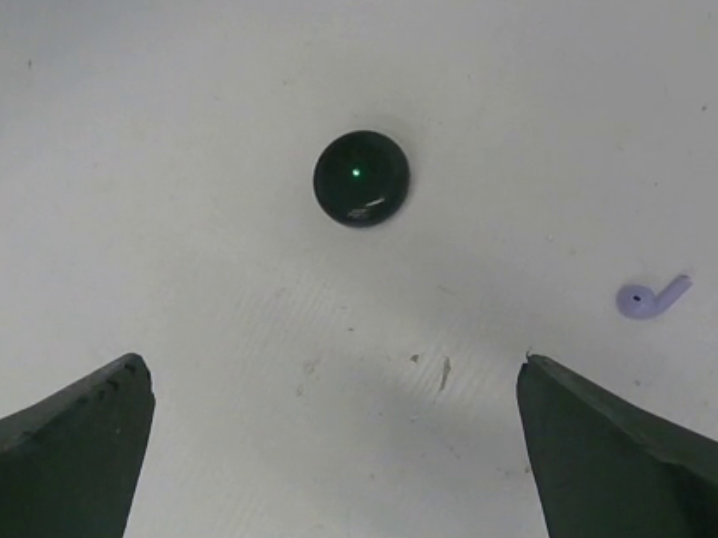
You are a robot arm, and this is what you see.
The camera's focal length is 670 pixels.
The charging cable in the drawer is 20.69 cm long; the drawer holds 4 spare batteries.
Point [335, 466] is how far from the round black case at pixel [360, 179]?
around 0.141 m
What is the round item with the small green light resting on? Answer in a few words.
a white surface
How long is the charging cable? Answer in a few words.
20.69 cm
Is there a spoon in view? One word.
No
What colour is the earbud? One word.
Purple
